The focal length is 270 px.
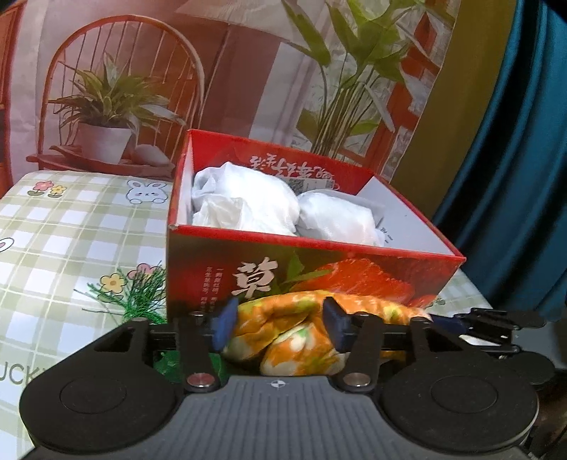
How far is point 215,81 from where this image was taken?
449 mm

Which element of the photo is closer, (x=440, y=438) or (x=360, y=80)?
(x=440, y=438)

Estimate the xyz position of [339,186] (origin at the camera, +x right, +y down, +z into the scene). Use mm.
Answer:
(98, -85, 415)

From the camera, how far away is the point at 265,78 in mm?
461

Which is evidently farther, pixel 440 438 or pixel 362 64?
pixel 362 64

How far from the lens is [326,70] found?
0.466 m

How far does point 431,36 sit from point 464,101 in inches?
9.00

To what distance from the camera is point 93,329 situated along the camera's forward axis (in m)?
0.188

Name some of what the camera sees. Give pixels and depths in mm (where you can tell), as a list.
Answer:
- blue curtain [513,176]
- orange flowered quilted cloth [283,328]: 158 mm
- green grass-like tuft [141,296]: 237 mm
- red strawberry box [318,279]: 196 mm

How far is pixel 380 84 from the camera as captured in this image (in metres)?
0.492

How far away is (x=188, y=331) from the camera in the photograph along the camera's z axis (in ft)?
0.285

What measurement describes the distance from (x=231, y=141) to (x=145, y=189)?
0.603 feet

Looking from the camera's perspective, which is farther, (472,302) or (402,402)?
(472,302)

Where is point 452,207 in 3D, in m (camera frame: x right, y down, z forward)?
(0.557, -0.100, 0.711)

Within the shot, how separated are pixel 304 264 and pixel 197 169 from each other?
0.761 feet

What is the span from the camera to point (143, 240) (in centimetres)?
30.4

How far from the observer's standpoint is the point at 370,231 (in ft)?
0.991

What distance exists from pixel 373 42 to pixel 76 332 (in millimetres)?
689
